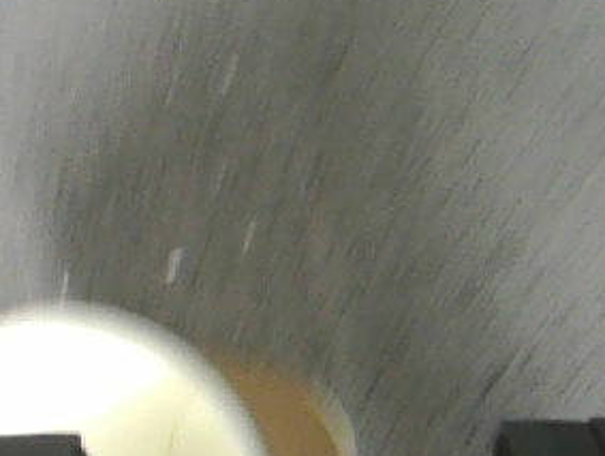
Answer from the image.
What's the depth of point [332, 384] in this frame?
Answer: 329 mm
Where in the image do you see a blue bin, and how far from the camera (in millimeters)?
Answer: No blue bin in view, so I can't say.
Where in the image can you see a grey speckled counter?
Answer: [586, 84]
